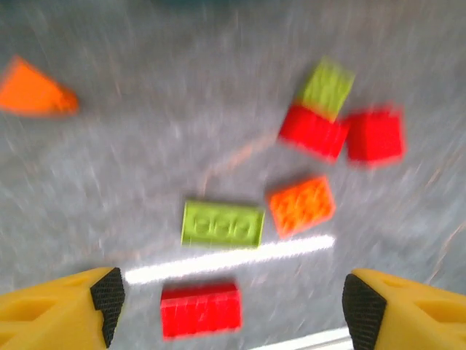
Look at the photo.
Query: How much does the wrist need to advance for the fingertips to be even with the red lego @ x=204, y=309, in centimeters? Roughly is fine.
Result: I'd say 9cm.
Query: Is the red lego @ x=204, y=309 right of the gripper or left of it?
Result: Left, I think.
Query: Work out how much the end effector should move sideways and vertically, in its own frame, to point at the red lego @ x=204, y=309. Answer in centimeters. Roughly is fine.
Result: It's 2cm left and 12cm down in the gripper's frame.
